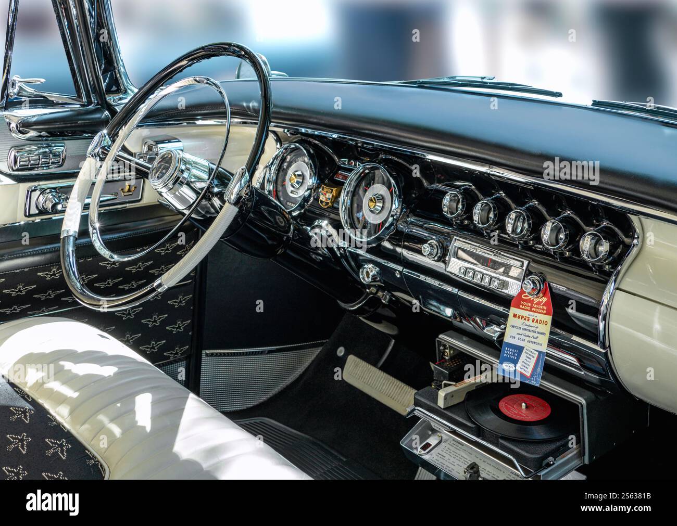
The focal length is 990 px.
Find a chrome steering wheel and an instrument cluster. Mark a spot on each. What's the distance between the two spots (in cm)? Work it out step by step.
Chrome steering wheel: at (164, 178), depth ~ 150.5 cm
Instrument cluster: at (443, 205), depth ~ 150.5 cm
Offset across the image ~ 42.5 cm
Depth offset = 150.5 - 150.5 = 0.0 cm
Total distance = sqrt(offset across the image**2 + depth offset**2) = sqrt(42.5**2 + 0.0**2) = 42.5 cm
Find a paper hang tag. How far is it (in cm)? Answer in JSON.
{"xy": [527, 336], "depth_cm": 141.5}
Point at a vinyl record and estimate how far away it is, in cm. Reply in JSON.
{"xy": [522, 412], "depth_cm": 157.7}
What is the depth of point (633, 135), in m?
1.300
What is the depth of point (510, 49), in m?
1.649
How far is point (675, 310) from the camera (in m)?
1.274
